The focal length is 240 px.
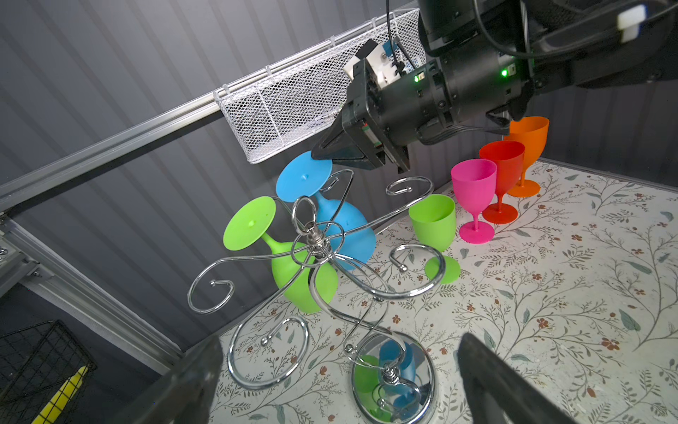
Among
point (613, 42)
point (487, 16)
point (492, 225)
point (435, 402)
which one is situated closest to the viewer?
point (613, 42)

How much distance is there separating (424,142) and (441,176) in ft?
2.021

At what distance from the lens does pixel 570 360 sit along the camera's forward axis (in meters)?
0.350

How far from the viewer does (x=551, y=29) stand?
0.154m

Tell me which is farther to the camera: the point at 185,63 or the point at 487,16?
the point at 185,63

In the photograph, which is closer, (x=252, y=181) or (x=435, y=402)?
(x=435, y=402)

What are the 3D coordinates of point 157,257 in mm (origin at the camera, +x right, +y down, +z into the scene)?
(-410, 96, 535)

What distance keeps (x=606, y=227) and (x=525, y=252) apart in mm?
159

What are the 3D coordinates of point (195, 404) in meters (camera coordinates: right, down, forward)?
(-0.048, 0.061, 0.080)

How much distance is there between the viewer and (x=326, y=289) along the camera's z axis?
1.201 ft

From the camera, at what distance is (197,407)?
81mm

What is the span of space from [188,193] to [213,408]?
418mm

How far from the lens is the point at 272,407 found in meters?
0.447

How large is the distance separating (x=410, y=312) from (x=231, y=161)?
48.5 cm

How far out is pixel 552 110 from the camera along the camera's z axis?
68.1 centimetres

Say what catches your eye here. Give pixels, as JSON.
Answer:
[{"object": "wine glass rack", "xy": [316, 239]}, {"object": "blue wine glass", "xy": [303, 179]}]

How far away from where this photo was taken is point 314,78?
0.450 metres

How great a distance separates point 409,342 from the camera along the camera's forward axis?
16.78 inches
